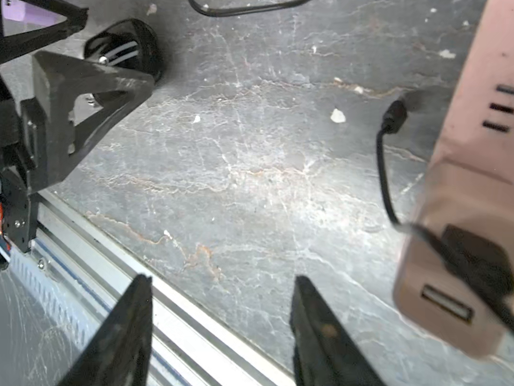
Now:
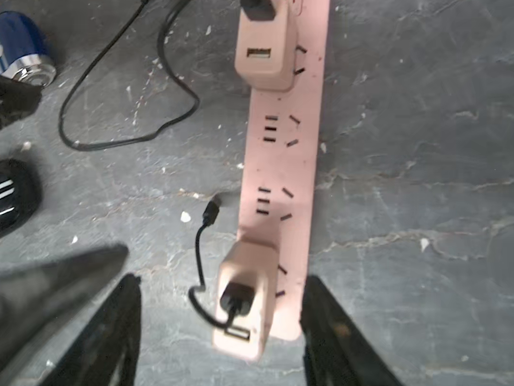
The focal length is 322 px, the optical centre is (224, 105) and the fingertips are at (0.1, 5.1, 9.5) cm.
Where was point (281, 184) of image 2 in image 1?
out of view
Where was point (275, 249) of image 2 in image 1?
[513, 187]
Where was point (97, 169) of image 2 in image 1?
[227, 40]
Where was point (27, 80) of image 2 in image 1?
out of view
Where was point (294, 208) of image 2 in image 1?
out of view
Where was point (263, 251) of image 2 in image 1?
[501, 191]
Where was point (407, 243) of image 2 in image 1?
out of view
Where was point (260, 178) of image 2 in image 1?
[506, 70]
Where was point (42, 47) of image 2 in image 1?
out of view
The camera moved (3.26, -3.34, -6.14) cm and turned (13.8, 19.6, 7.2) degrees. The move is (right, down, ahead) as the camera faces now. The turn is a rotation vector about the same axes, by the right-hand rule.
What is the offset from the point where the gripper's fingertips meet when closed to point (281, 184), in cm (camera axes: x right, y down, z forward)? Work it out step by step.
Match in image 1: out of view, so can't triangulate
Depth ≈ 19.9 cm
Right of the camera ≈ 3.5 cm
Down from the camera ≈ 4.6 cm
Offset = (right, down, depth) - fingertips = (3.5, 4.6, 19.9) - (0.1, 5.1, 9.5) = (3.4, -0.5, 10.4) cm
Between the fingers? no
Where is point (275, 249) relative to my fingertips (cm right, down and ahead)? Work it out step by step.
Match in image 1: (513, 187)
Lens distortion: small
Corrected for the turn = (513, 187) rotated by (-13.8, -19.6, -7.2) degrees = (379, 222)
Parallax in x = 379 - 275 = 104 px
Pixels from centre = 379 - 224 = 155 px
Depth = (focal length * move right - pixels from centre * move ahead) / parallax = (322 * 3.26 - 155 * (-6.14)) / 104 = (1049.72 - (-951.7)) / 104 = 2001.42 / 104 = 19.2 cm
Right of the camera ≈ 3.0 cm
Down from the camera ≈ 8.0 cm
Offset = (right, down, depth) - fingertips = (3.0, 8.0, 19.2) - (0.1, 5.1, 9.5) = (2.9, 2.9, 9.7) cm
Between the fingers? no
